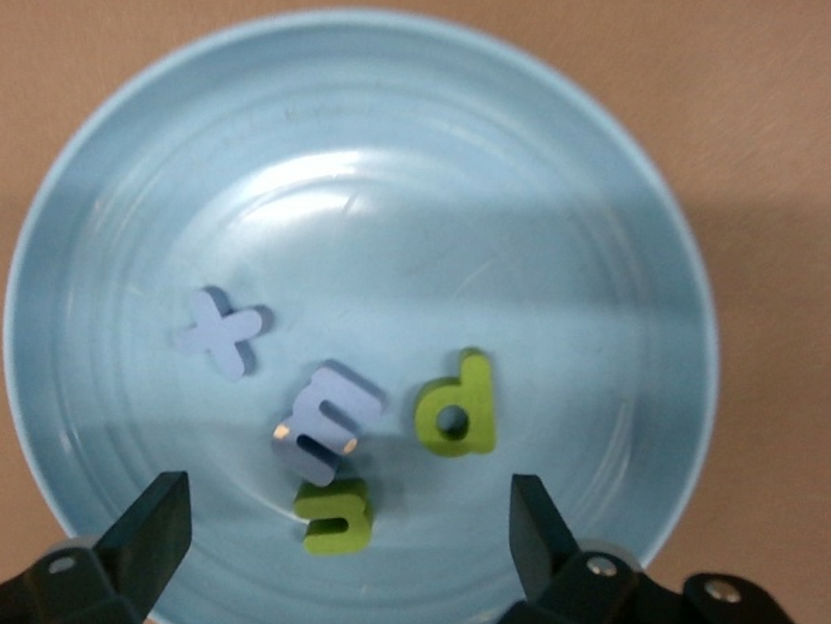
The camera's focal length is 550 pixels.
<question>The plate at (604, 222): nearer than 14 cm to the end effector's fingertips? (Y/N)</question>
<answer>Y.</answer>
